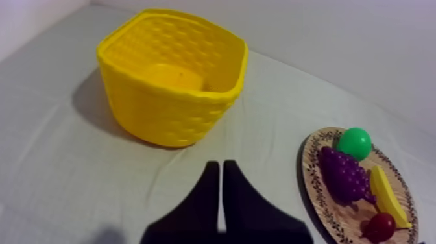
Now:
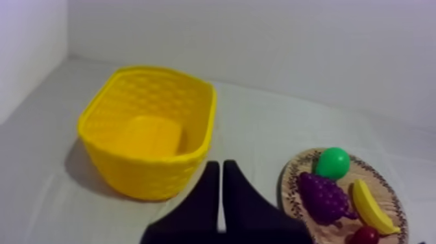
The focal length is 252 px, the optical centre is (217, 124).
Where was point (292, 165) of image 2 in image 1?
[313, 138]
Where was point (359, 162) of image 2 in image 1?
[376, 151]
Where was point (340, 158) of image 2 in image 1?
[362, 139]
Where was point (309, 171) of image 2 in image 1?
[331, 147]
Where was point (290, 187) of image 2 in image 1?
[311, 160]
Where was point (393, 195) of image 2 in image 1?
[406, 191]
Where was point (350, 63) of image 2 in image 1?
[377, 54]
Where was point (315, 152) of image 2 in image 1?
[336, 131]
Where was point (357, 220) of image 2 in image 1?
[373, 207]
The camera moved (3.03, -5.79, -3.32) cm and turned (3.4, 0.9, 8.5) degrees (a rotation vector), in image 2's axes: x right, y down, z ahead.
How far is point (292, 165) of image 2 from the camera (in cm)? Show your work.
In image 1: (313, 138)
Lens distortion: too large to triangulate
Estimated depth ≈ 51.0 cm
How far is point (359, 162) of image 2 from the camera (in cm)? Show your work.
In image 1: (376, 151)
Lens distortion: too large to triangulate
Estimated depth ≈ 56.4 cm
